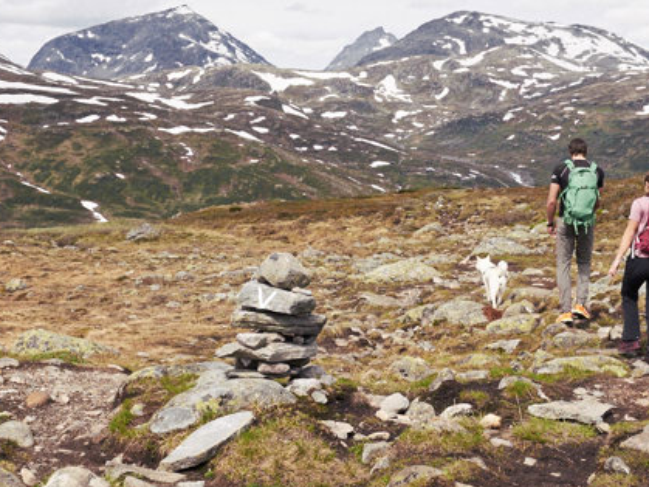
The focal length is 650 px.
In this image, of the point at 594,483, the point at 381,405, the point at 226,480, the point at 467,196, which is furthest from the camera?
the point at 467,196

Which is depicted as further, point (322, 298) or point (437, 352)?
point (322, 298)

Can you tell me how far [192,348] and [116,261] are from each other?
75.8ft

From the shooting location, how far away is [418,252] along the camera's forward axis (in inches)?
1369

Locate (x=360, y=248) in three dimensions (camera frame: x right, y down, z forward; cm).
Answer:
(223, 33, 3841)

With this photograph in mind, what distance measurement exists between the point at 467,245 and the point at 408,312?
15776 mm

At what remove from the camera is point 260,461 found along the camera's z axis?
8.67m

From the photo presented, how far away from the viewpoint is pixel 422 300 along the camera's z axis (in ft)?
71.9

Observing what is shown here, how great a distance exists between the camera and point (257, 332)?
1329 cm

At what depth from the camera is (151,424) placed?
10207 mm

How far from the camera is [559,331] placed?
14.8 m

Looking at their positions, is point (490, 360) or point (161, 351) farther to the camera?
point (161, 351)

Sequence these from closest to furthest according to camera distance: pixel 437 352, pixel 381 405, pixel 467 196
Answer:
pixel 381 405 < pixel 437 352 < pixel 467 196

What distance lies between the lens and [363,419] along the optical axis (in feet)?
33.6

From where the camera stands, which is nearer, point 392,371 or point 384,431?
point 384,431

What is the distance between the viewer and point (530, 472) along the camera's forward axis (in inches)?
301

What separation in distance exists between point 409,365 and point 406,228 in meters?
34.0

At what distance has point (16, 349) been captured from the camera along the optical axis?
1658cm

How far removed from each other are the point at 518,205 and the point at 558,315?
34939mm

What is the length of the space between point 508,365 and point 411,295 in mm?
9954

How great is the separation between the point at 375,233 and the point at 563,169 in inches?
1239

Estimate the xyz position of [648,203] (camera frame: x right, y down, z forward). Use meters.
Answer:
(6.23, -0.76, 11.79)

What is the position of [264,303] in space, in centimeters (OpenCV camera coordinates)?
(-111, 117, 1302)
